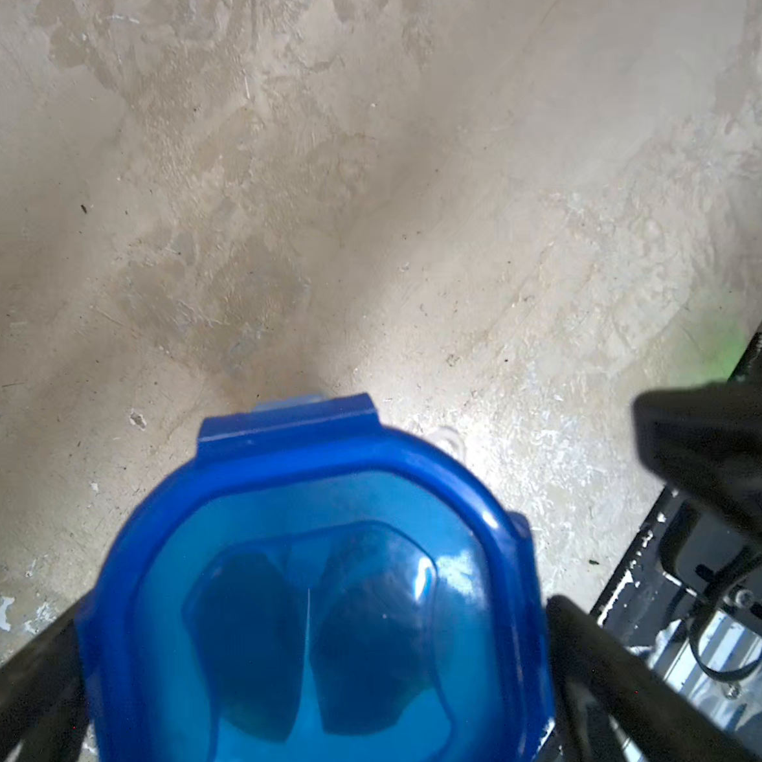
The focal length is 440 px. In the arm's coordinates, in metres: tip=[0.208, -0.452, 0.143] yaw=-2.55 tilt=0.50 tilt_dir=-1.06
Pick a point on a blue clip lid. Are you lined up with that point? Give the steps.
Blue clip lid: at (313, 614)
Where the gripper would land: (325, 623)
Offset right in the picture ~ -0.003 m
Offset up in the picture ~ 0.010 m
Picture right, in the arm's axes = (cos(yaw), sin(yaw)) = (cos(-2.55), sin(-2.55)) = (-0.830, -0.558)
Picture up, in the arm's axes = (-sin(yaw), cos(yaw)) = (0.558, -0.830)
Move = offset right * picture right + offset up * picture up = -0.003 * (-0.830, -0.558) + 0.010 * (0.558, -0.830) = (0.008, -0.007) m
Goal = tip + move = (0.208, -0.452) + (0.008, -0.007) = (0.216, -0.459) m
Length of the move = sqrt(0.008**2 + (-0.007)**2) = 0.011 m
Lined up (within 0.02 m)? 0.011 < 0.02, so yes
